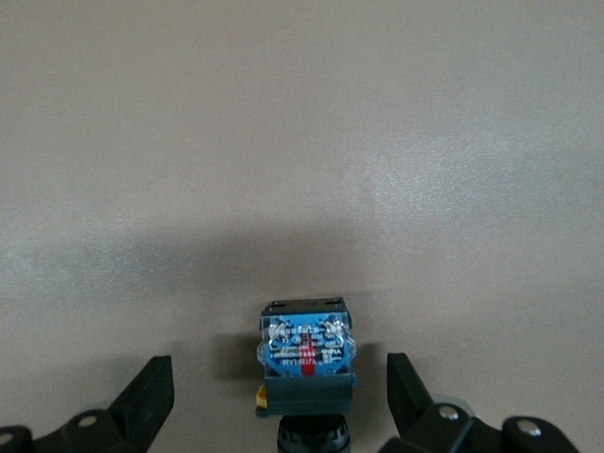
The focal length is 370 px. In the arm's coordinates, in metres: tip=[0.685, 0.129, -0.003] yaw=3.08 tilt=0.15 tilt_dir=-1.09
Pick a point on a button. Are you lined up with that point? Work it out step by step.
Button: at (307, 364)
Where the gripper would land: (280, 360)
Gap right in the image ≈ 0.014 m
Gap up in the image ≈ 0.008 m
Image right, in the arm's axes = (cos(yaw), sin(yaw)) = (cos(3.08), sin(3.08)) = (-0.998, 0.062)
Image up, in the arm's axes = (-sin(yaw), cos(yaw)) = (-0.062, -0.998)
Move = gap right × image right + gap up × image up = 0.014 × (-0.998, 0.062) + 0.008 × (-0.062, -0.998) = (-0.014, -0.007) m
Goal = tip + move = (0.685, 0.129) + (-0.014, -0.007) = (0.671, 0.122) m
Distance to move = √((-0.014)² + (-0.007)²) = 0.016 m
Lined up (within 0.02 m)? 0.016 < 0.02, so yes
